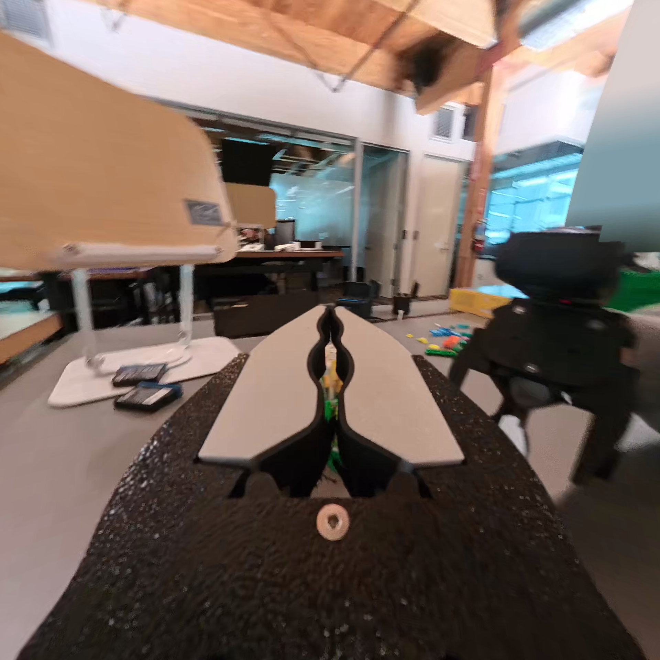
Input: Measure the spot at pixel x=618, y=573 to the spot at pixel x=631, y=533, straight line. Give it in mm.
Output: 38 mm.
Input: If I'm looking through this camera, how far away is the spot at pixel x=533, y=237 (mm)?
Output: 126 mm.
Input: how far away is the spot at pixel x=481, y=257 from the camera in this shot
Give it in mm.
Output: 4521 mm.
Input: Along the viewing direction, how far away is the spot at pixel x=28, y=232 (mm)?
Output: 265 mm.
